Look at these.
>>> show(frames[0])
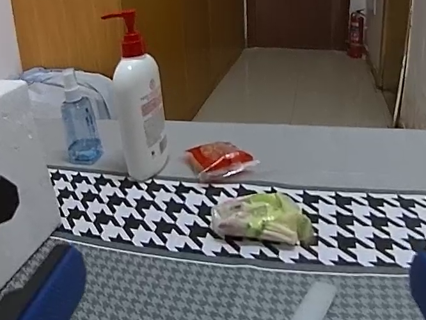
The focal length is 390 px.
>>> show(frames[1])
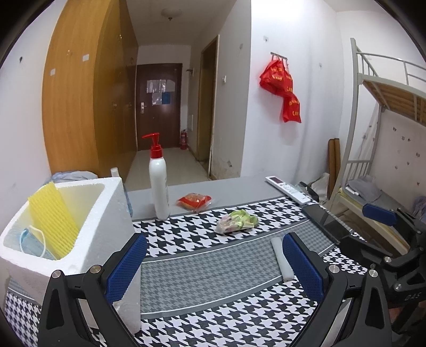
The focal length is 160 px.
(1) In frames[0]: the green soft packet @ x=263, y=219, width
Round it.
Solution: 0.05 meters
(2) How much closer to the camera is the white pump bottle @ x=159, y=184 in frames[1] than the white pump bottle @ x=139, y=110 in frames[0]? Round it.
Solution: 0.09 meters
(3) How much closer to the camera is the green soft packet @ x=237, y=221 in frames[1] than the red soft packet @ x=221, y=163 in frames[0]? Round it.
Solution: 0.11 meters
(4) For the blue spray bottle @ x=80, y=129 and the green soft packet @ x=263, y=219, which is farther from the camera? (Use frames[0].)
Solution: the blue spray bottle
